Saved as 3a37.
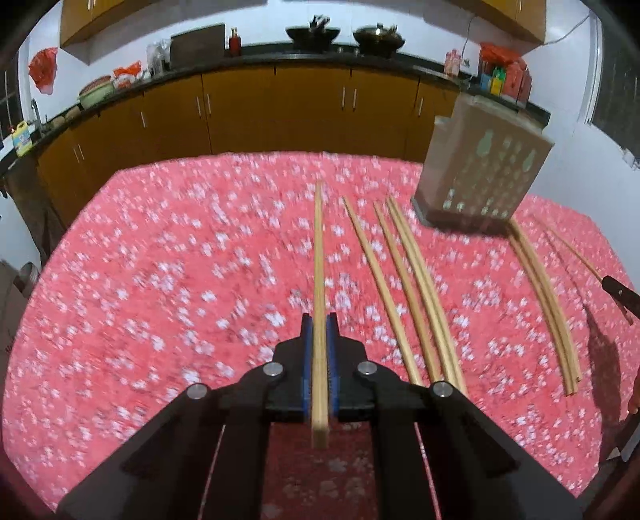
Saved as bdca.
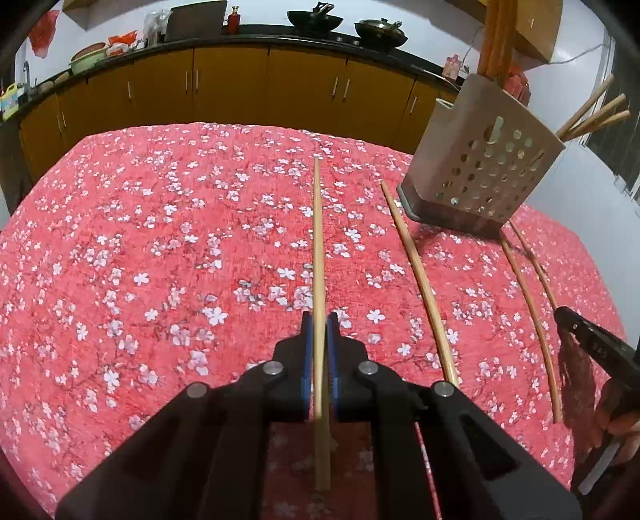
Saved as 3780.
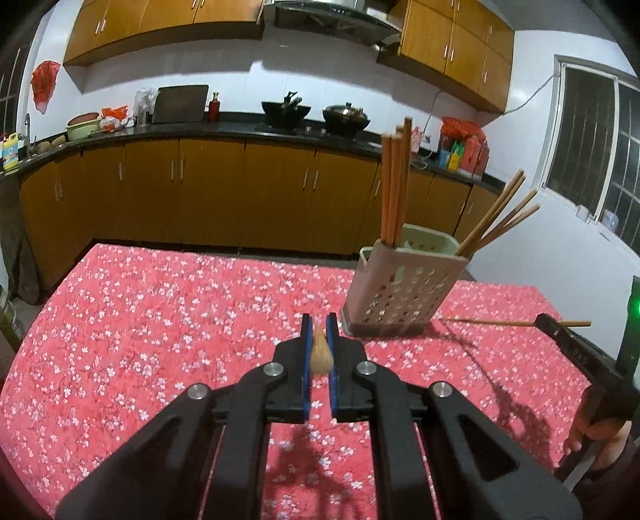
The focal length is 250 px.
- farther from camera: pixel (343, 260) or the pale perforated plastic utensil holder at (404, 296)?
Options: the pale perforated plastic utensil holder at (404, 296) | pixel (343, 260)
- pixel (343, 260)
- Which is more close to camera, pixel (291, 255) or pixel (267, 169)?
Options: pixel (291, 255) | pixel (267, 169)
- pixel (267, 169)
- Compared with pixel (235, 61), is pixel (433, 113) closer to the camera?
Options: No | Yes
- No
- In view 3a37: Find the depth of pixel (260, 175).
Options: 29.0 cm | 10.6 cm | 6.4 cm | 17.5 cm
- 29.0 cm
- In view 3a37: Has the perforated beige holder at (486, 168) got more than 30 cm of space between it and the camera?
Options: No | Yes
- No
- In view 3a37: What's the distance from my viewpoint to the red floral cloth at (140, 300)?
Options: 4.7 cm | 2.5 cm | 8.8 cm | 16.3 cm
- 16.3 cm
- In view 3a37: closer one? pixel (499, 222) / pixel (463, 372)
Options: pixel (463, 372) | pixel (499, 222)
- pixel (463, 372)
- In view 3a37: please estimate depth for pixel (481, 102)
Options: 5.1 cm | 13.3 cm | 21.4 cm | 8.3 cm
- 13.3 cm
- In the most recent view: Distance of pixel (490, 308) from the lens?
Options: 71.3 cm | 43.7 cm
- 43.7 cm
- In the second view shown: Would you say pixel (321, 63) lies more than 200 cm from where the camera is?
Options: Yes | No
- No
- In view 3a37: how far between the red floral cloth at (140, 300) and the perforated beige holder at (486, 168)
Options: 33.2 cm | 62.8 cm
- 33.2 cm
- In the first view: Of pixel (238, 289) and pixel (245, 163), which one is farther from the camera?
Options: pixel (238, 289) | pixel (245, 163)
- pixel (245, 163)
